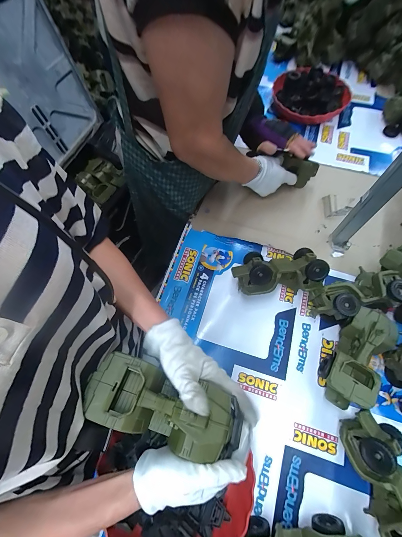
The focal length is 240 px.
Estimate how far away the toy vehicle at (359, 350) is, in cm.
44.9
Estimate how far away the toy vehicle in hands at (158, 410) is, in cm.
29.8
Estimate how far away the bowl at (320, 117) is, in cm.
79.6
